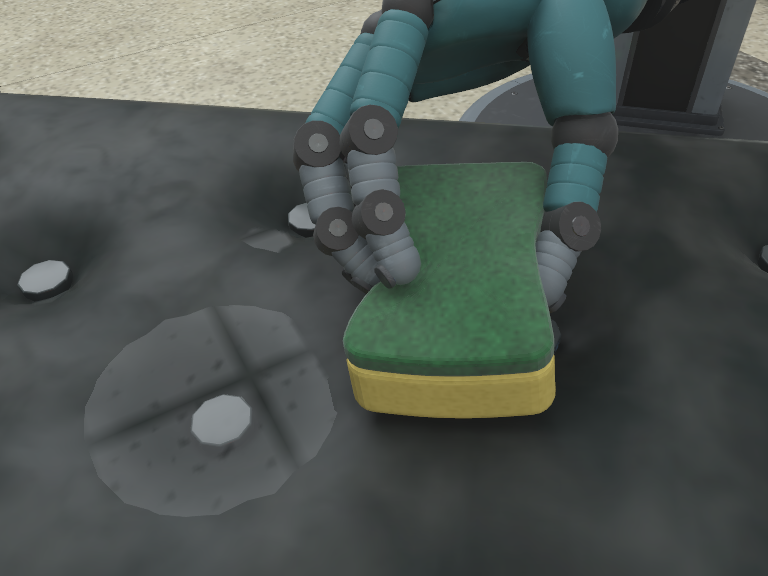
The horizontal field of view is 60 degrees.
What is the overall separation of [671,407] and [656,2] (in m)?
0.15

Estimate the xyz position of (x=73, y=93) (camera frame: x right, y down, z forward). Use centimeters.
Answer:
(-63.3, -39.7, 134.6)

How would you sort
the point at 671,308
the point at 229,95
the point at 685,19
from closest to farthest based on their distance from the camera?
the point at 671,308 → the point at 685,19 → the point at 229,95

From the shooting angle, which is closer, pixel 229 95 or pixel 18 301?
pixel 18 301

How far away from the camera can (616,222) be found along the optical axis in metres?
0.29

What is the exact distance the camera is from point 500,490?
8.16 inches

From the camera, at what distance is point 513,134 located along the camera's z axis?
349 mm

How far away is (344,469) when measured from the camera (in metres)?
0.21

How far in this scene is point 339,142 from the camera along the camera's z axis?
0.21 metres

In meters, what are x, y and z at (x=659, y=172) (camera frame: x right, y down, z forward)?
(0.134, -0.056, 0.321)

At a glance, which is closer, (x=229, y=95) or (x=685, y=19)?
(x=685, y=19)

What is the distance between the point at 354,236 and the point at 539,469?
0.10 meters

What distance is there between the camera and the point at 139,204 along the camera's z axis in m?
0.32

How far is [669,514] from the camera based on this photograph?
0.20 meters

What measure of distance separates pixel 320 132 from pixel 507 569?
0.492 ft

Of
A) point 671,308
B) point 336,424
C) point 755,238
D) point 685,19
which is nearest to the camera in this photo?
point 336,424

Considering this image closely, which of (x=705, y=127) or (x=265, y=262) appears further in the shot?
(x=705, y=127)

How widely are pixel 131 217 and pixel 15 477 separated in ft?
0.46

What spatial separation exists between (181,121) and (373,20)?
0.18 metres

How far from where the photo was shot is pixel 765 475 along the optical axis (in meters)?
0.21

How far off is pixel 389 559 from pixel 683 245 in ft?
0.60

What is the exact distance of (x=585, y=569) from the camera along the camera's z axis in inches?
7.61

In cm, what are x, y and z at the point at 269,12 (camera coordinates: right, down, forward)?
(-27.9, -67.2, 161.1)
